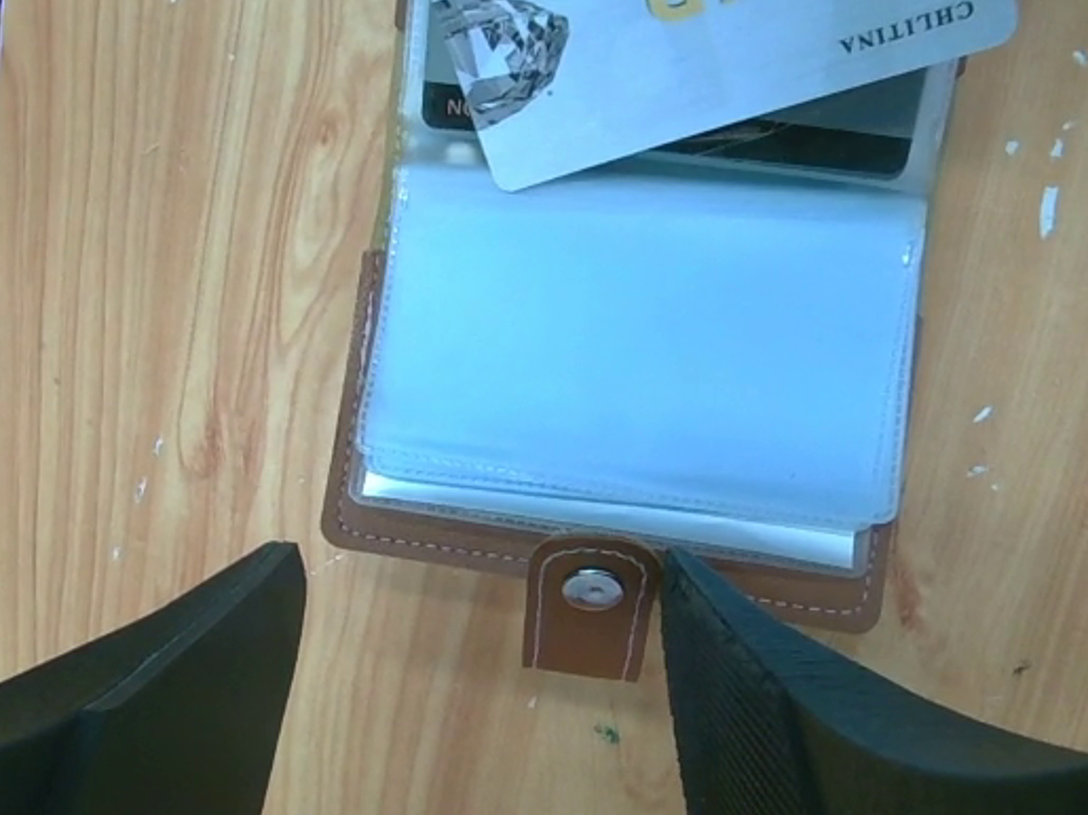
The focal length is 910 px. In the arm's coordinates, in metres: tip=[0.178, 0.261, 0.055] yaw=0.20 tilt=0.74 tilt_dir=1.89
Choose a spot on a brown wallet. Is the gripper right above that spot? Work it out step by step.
Brown wallet: at (586, 632)
Where the gripper would land: (485, 541)
Error right in the picture ≈ 0.019 m
Error up in the picture ≈ -0.013 m
Picture right, in the arm's axes = (cos(yaw), sin(yaw)) = (cos(0.20), sin(0.20)) = (0.980, 0.199)
Picture up, in the arm's axes = (-sin(yaw), cos(yaw)) = (-0.199, 0.980)
Move = error right × picture right + error up × picture up = 0.019 × (0.980, 0.199) + (-0.013) × (-0.199, 0.980) = (0.021, -0.009) m
Target = tip + move = (0.178, 0.261) + (0.021, -0.009) = (0.199, 0.252) m
Length of the move = √(0.021² + (-0.009)²) = 0.023 m
Lined up (within 0.02 m)? 0.023 ≥ 0.02, so no
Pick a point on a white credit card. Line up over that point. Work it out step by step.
White credit card: at (624, 45)
Where the gripper would land: (485, 541)
Error right in the picture ≈ 0.025 m
Error up in the picture ≈ 0.087 m
Picture right, in the arm's axes = (cos(yaw), sin(yaw)) = (cos(0.20), sin(0.20)) = (0.980, 0.199)
Picture up, in the arm's axes = (-sin(yaw), cos(yaw)) = (-0.199, 0.980)
Move = error right × picture right + error up × picture up = 0.025 × (0.980, 0.199) + 0.087 × (-0.199, 0.980) = (0.007, 0.090) m
Target = tip + move = (0.178, 0.261) + (0.007, 0.090) = (0.185, 0.351) m
Length of the move = √(0.007² + 0.090²) = 0.090 m
Lined up already (within 0.02 m)? 0.090 ≥ 0.02, so no
